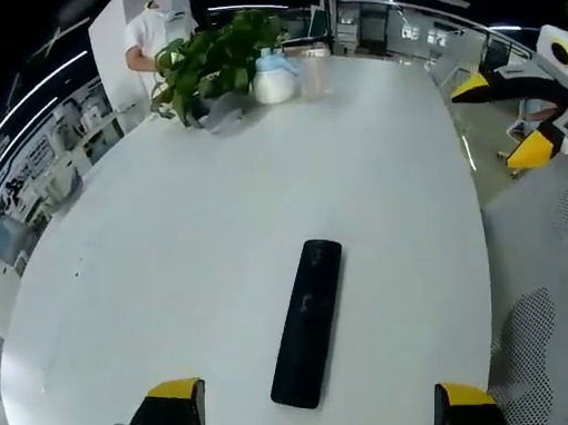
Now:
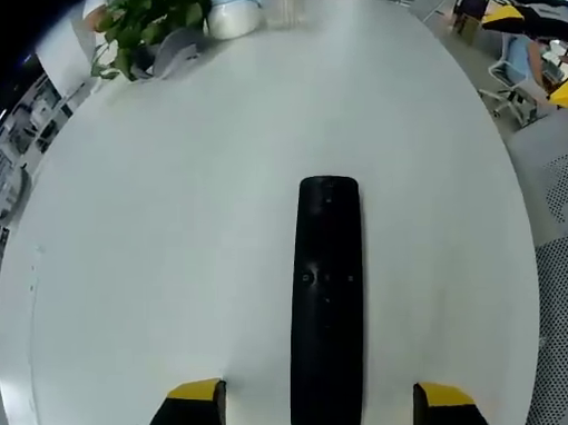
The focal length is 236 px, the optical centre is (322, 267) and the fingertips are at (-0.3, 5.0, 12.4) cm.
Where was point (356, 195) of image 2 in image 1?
[339, 255]
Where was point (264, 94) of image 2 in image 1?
[290, 164]
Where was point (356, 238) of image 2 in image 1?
[334, 280]
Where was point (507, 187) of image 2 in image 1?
[472, 248]
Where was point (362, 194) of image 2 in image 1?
[345, 254]
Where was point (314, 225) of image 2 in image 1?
[309, 273]
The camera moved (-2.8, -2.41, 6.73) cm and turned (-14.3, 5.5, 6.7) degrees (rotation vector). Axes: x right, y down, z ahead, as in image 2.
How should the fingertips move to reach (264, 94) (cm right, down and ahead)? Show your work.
In image 1: (290, 164)
Lens distortion: too large to triangulate
Depth by eye ≈ 19.3 cm
Right of the camera ≈ -6.1 cm
Down from the camera ≈ -18.3 cm
Offset = (right, down, depth) - fingertips = (-6.1, -18.3, 19.3) - (-0.3, 5.0, 12.4) = (-5.8, -23.3, 6.9) cm
Between the fingers? no
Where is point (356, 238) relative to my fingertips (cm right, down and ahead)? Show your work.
In image 1: (334, 280)
Lens distortion: small
With the camera's turn undone = (334, 280) rotated by (14.3, -5.5, -6.7) degrees = (309, 220)
Disparity in x = 309 - 356 = -47 px
Pixels from centre = 309 - 322 = -13 px
Depth = (focal length · move right - pixels from centre · move ahead) / disparity = (236 · (-2.8) - (-13) · 6.73) / (-47) = (-660.8 - (-87.49)) / (-47) = -573.31 / (-47) = 12.2 cm
Right of the camera = (x - centre x) · depth / focal length = (356 - 322) · 12.2 / 236 = 1.8 cm
Down from the camera = (y - centre y) · depth / focal length = (238 - 267) · 12.2 / 236 = -1.5 cm
Offset = (right, down, depth) - fingertips = (1.8, -1.5, 12.2) - (-0.3, 5.0, 12.4) = (2.1, -6.5, -0.2) cm
Between the fingers? no
